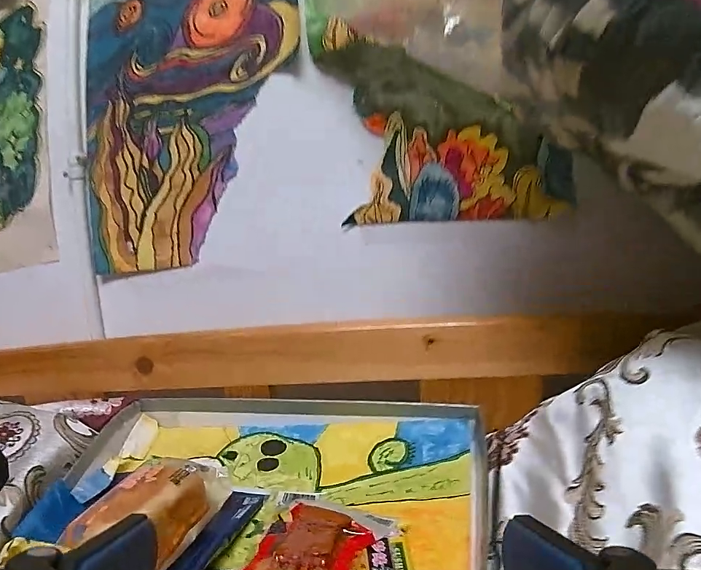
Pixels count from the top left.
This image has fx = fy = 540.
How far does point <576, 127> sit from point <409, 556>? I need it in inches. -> about 11.9 inches
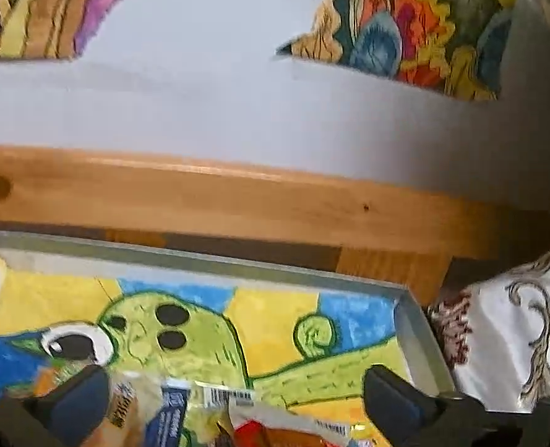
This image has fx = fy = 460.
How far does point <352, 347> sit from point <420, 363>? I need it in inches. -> about 2.1 inches
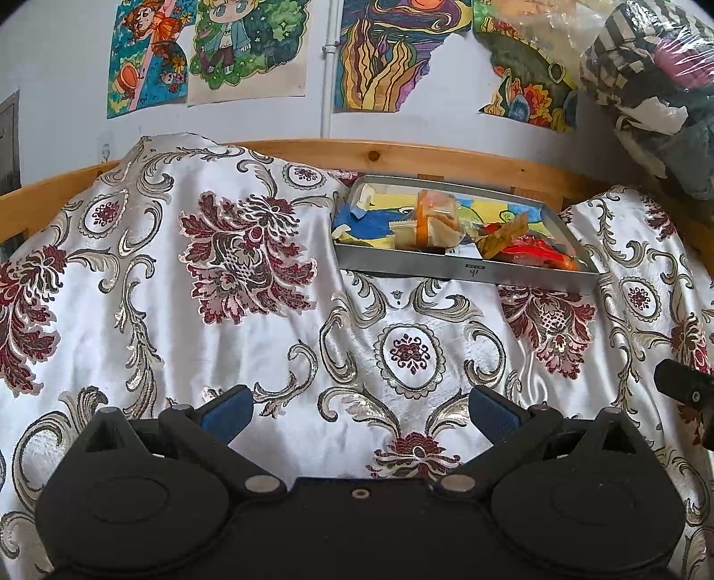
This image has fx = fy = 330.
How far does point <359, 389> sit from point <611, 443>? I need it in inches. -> about 8.9 inches
